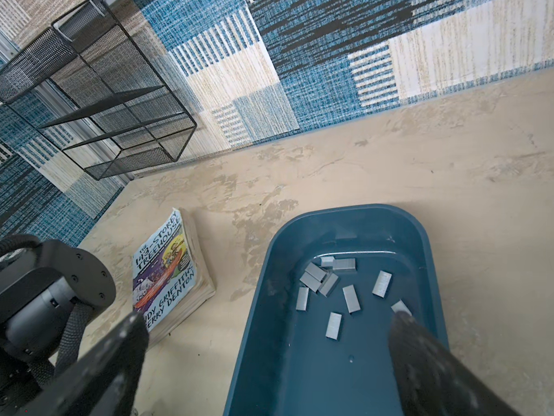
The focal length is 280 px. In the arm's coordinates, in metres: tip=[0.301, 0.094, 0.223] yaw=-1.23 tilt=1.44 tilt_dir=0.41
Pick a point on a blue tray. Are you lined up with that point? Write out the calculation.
Blue tray: pixel (303, 376)
Where the gripper would land, going straight down: below the picture
Gap right in the picture ≈ -0.063 m
Gap up in the picture ≈ 0.066 m
Picture right, in the arm's axes = (cos(yaw), sin(yaw)) = (cos(-1.23), sin(-1.23)) = (0.334, -0.942)
Picture up, in the arm's axes = (-sin(yaw), cos(yaw)) = (0.942, 0.334)
Move = gap right * picture right + gap up * picture up = -0.063 * (0.334, -0.942) + 0.066 * (0.942, 0.334) = (0.041, 0.081) m
Goal = tip + move = (0.301, 0.094) + (0.041, 0.081) = (0.342, 0.175) m
Length of the move = sqrt(0.041^2 + 0.081^2) = 0.091 m
Lined up (within 0.02 m)? 0.091 >= 0.02, so no
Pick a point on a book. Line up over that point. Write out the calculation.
Book: pixel (173, 284)
Where the gripper would land, going straight down: below the picture
Gap right in the picture ≈ -0.243 m
Gap up in the picture ≈ 0.200 m
Picture right, in the arm's axes = (cos(yaw), sin(yaw)) = (cos(-1.23), sin(-1.23)) = (0.334, -0.942)
Picture up, in the arm's axes = (-sin(yaw), cos(yaw)) = (0.942, 0.334)
Move = gap right * picture right + gap up * picture up = -0.243 * (0.334, -0.942) + 0.200 * (0.942, 0.334) = (0.107, 0.296) m
Goal = tip + move = (0.301, 0.094) + (0.107, 0.296) = (0.408, 0.390) m
Length of the move = sqrt(0.107^2 + 0.296^2) = 0.315 m
Already lined up (within 0.02 m)? 0.315 >= 0.02, so no
